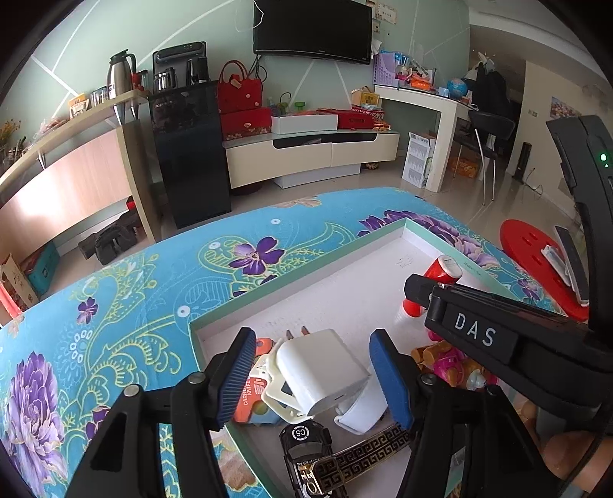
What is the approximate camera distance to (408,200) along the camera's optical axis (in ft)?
1.330

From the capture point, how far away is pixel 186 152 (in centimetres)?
87.8

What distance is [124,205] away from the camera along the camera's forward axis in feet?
3.433

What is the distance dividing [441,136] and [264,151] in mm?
1197

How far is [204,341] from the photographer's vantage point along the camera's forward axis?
194 mm

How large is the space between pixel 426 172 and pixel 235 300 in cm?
172.8

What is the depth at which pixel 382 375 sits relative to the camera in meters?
0.096

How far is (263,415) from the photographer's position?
0.448 feet

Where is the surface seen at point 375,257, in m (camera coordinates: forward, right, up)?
(0.279, 0.079, 0.016)

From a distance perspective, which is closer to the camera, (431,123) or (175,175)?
(175,175)

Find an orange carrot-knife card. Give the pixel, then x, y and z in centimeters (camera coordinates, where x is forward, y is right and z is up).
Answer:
[253,387], at (14.9, -4.1, -8.3)

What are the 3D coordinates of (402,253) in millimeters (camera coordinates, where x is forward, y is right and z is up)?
(287, 118, 22)

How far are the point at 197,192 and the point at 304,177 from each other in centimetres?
67.7

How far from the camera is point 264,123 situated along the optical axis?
3.819 ft

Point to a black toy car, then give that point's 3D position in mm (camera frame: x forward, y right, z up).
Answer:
(307, 448), at (118, -2, -113)

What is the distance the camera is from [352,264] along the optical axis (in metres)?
0.268

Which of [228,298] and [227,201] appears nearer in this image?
[228,298]

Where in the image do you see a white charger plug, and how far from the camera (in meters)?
(322, 372), 0.097 meters

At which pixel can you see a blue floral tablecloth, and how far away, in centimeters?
[115, 326], 19.1 centimeters

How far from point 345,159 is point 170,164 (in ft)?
3.502

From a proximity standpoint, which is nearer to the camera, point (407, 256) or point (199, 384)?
point (199, 384)
